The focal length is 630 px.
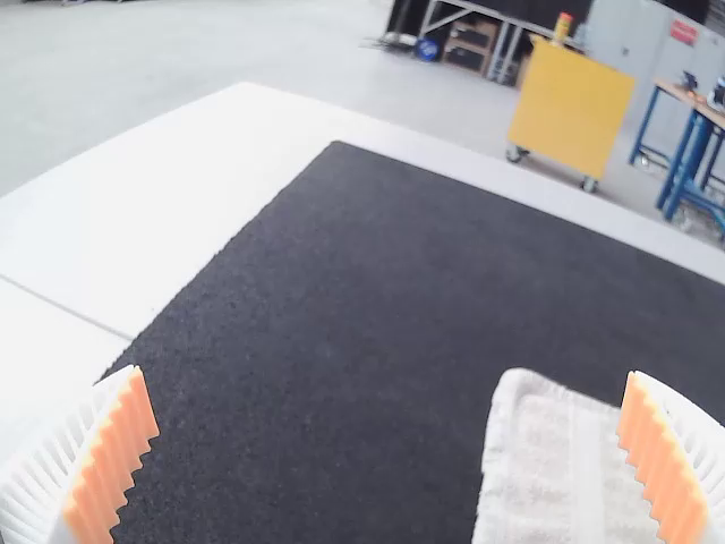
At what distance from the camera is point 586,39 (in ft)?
19.98

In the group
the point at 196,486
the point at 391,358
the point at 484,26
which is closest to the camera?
the point at 196,486

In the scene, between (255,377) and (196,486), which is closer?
(196,486)

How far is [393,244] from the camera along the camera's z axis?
24.93 inches

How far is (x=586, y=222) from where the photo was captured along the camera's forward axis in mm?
909

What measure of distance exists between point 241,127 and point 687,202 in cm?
433.2

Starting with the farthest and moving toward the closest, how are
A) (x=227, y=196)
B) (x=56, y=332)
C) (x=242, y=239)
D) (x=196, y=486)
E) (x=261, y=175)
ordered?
(x=261, y=175), (x=227, y=196), (x=242, y=239), (x=56, y=332), (x=196, y=486)

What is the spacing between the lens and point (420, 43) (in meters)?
6.35

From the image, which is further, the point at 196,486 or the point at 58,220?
the point at 58,220

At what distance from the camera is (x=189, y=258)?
0.52 meters

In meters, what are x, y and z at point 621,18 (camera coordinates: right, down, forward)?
(2.541, -2.914, 5.869)

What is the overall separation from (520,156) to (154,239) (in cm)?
375.4

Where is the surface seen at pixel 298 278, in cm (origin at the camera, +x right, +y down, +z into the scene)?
(-7.8, -0.4, 52.7)

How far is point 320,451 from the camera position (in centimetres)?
36.1

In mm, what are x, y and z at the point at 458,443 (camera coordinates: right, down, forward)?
(45, 106, 400)

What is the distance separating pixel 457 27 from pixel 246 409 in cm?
663.8

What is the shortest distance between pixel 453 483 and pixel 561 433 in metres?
0.11

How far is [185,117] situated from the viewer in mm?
828

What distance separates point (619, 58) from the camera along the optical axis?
19.933 feet

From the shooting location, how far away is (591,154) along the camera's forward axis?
381.0 centimetres

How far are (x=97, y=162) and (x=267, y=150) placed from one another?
0.24m

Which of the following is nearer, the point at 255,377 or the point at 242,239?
the point at 255,377

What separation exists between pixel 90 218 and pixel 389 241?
1.000 feet
